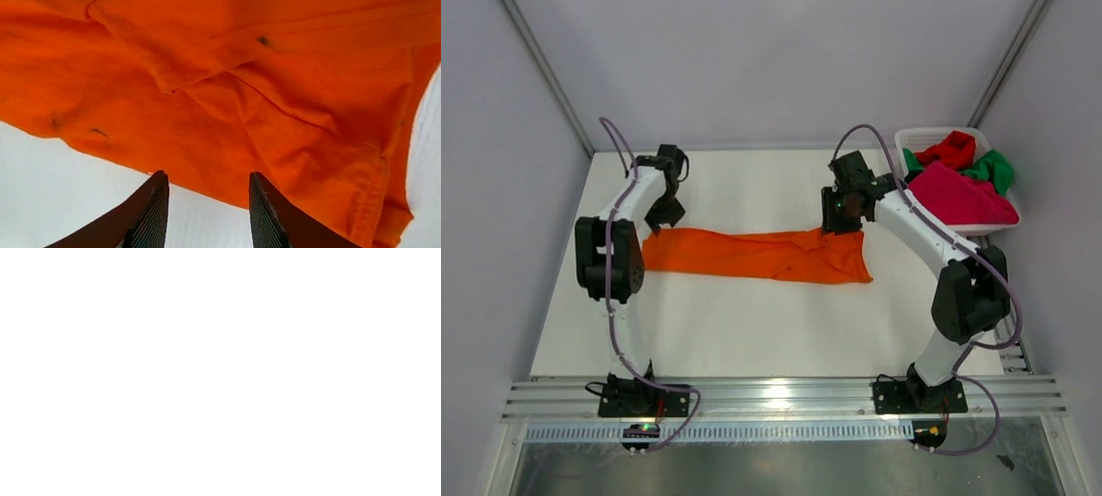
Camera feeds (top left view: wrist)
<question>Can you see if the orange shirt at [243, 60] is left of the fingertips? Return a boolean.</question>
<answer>false</answer>
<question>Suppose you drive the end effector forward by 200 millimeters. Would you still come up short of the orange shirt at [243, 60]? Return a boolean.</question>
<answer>false</answer>
